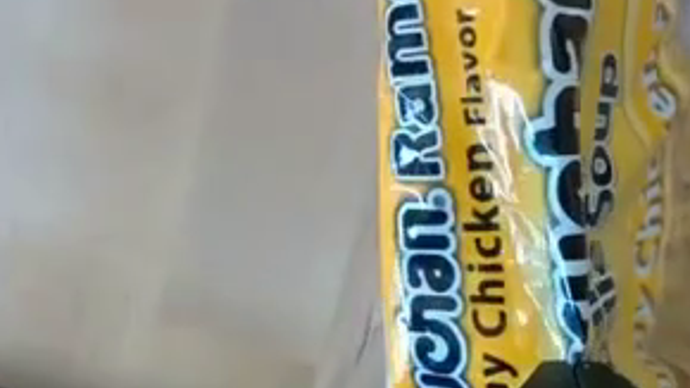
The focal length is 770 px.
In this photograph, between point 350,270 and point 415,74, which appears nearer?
point 415,74

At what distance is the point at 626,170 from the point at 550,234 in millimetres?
17

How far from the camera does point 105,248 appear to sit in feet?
0.733

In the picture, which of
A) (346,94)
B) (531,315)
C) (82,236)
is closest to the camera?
(531,315)

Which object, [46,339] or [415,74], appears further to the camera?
[46,339]

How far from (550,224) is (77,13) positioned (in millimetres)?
155

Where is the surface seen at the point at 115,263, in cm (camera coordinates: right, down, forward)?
(-6.0, 1.9, 22.4)

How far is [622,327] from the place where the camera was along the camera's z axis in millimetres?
105

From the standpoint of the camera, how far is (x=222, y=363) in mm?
222

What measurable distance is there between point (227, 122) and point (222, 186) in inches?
0.66

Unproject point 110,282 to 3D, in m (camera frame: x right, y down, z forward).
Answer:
(-0.062, 0.025, 0.225)

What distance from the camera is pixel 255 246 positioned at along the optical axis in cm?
21.5

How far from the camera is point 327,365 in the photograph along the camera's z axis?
21.6cm

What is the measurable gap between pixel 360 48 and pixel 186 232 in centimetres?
6.7

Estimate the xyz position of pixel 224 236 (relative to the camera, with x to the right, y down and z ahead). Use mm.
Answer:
(-31, 12, 216)

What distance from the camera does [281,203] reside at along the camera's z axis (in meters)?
0.211

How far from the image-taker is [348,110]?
0.204 metres

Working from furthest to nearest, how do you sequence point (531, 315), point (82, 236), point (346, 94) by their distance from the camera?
1. point (82, 236)
2. point (346, 94)
3. point (531, 315)

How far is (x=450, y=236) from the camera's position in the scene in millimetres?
107

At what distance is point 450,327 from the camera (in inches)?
4.24

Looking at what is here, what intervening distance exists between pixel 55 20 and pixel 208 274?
0.241 ft

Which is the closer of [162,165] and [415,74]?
[415,74]

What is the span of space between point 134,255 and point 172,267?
1.1 centimetres
